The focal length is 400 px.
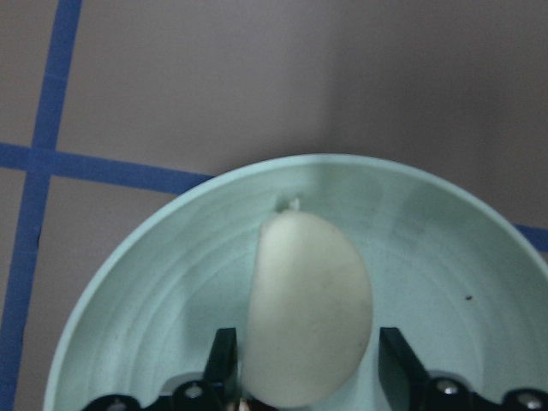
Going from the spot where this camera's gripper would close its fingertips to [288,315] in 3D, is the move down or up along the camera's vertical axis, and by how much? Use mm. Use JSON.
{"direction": "up", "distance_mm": 22}

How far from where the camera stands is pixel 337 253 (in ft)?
0.437

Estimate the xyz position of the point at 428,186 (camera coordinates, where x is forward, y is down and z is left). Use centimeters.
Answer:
(14.4, -0.7, -5.5)

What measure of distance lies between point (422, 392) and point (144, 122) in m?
0.139

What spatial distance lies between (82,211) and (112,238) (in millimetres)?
17

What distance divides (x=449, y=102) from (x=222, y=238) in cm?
11.3

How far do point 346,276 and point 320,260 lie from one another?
0.010 meters

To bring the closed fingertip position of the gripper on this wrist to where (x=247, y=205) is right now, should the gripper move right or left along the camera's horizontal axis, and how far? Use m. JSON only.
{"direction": "left", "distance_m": 0.023}

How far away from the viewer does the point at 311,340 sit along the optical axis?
5.12 inches

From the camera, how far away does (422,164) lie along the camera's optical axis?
0.554 feet

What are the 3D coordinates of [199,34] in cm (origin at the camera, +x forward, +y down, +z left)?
(16.5, -7.1, 3.3)

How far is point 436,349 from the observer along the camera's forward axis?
0.540ft

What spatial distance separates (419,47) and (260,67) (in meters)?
0.069

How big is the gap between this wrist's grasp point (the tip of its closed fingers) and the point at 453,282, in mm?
66

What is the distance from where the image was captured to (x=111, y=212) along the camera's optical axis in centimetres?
16.2

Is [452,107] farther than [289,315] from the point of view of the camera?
Yes

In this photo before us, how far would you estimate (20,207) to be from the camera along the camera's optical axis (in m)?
0.161

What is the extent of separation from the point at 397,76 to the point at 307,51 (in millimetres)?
40

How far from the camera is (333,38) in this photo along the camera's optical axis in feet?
0.551

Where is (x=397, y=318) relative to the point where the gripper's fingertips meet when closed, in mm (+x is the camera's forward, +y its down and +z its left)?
(4, -12, -38)

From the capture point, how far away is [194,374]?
15.3 cm

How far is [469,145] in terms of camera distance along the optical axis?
0.558 feet

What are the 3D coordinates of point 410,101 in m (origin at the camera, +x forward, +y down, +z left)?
(0.169, -0.044, -0.057)

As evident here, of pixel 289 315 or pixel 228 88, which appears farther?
pixel 228 88
